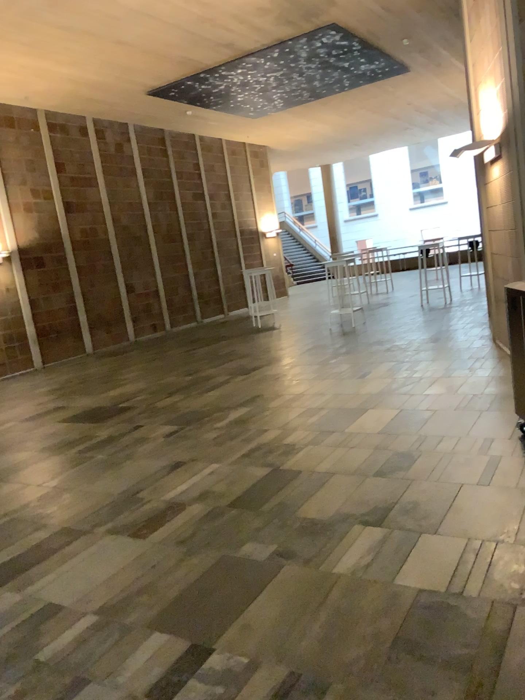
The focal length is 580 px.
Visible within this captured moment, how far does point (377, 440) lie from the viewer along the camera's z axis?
4203 millimetres

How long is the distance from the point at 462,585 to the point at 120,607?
1465 mm

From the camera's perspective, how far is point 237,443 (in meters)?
4.63

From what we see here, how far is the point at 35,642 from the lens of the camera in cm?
243

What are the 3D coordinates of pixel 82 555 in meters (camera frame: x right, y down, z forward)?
(-0.97, 1.11, 3.10)

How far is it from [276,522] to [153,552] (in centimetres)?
67

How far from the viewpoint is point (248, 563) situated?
2.78m

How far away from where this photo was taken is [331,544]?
9.31 ft

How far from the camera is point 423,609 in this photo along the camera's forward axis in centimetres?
224

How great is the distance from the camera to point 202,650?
86.3 inches

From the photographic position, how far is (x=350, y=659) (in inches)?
80.2

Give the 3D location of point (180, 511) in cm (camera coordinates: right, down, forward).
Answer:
(-50, 98, 349)

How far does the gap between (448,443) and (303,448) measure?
1022mm

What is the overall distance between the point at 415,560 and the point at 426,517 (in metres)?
0.42

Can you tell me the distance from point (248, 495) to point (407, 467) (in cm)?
100

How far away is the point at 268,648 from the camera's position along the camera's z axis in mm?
2160

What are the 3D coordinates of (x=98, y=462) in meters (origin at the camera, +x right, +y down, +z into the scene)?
(-1.31, 0.91, 4.62)
